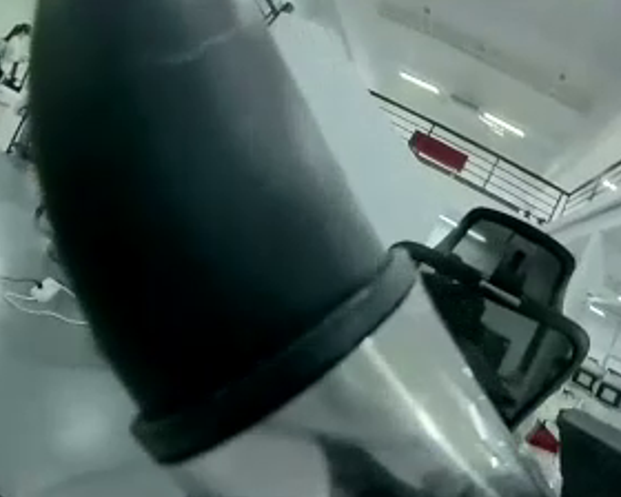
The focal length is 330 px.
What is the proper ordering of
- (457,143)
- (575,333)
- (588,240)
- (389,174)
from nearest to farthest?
(575,333) → (588,240) → (389,174) → (457,143)

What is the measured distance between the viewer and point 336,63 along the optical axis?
4747 millimetres

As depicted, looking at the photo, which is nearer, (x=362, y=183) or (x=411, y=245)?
(x=411, y=245)

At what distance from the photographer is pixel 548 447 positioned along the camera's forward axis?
8.063 feet

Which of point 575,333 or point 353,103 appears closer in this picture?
point 575,333

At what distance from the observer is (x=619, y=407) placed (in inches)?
58.42

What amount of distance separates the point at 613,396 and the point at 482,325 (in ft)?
6.968

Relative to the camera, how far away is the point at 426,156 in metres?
5.804

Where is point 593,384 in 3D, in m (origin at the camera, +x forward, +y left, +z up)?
(1.801, -2.032, -1.107)

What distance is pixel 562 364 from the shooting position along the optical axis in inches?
22.32

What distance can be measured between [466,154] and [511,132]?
8.918 ft

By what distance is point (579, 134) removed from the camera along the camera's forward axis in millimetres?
5408

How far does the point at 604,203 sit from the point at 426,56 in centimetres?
577.7

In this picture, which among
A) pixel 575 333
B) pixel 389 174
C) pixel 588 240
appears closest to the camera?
pixel 575 333

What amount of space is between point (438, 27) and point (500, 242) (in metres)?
6.944

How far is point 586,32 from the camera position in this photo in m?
3.303

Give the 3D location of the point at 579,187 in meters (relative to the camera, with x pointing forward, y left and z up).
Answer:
(4.374, -4.452, 1.121)

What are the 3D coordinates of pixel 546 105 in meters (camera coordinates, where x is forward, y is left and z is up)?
(5.449, -4.635, 3.154)

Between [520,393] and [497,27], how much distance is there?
252.41 inches

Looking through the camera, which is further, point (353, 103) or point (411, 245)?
point (353, 103)

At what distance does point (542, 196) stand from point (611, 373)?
470.5cm

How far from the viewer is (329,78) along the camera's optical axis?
4.746m

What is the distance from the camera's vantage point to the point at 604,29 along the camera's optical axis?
3.018 m
